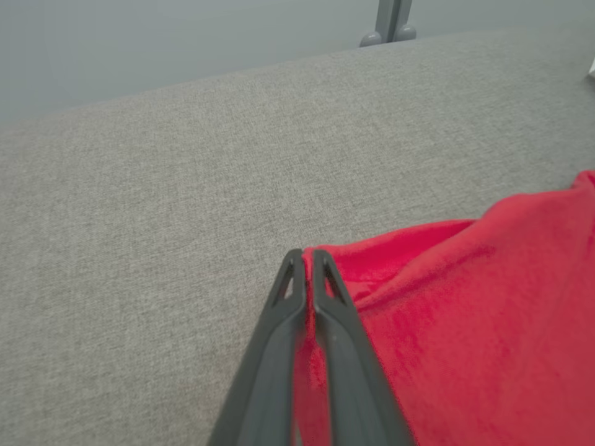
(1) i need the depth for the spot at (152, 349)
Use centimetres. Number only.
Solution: 12.4
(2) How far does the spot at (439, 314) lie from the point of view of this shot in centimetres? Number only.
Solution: 11.7
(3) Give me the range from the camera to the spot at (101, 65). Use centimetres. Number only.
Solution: 46.4
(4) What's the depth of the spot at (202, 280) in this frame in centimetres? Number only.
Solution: 14.0
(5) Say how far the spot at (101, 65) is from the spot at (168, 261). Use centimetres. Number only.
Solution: 46.3
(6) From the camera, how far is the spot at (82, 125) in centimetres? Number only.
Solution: 23.0
